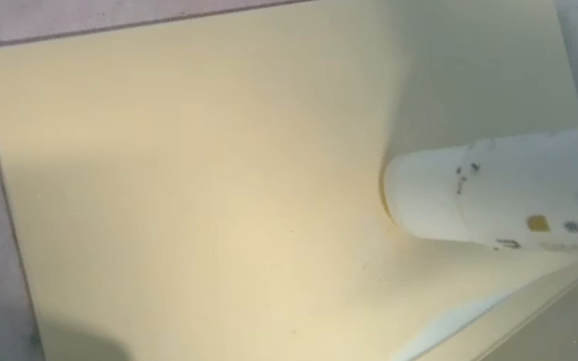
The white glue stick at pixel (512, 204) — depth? around 5.0 inches
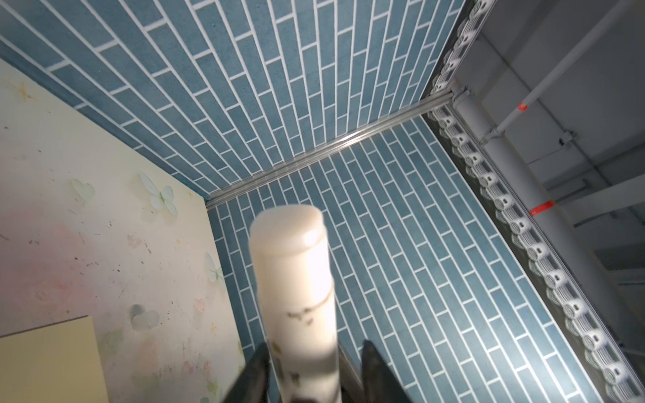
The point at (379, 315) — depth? around 26.3 inches
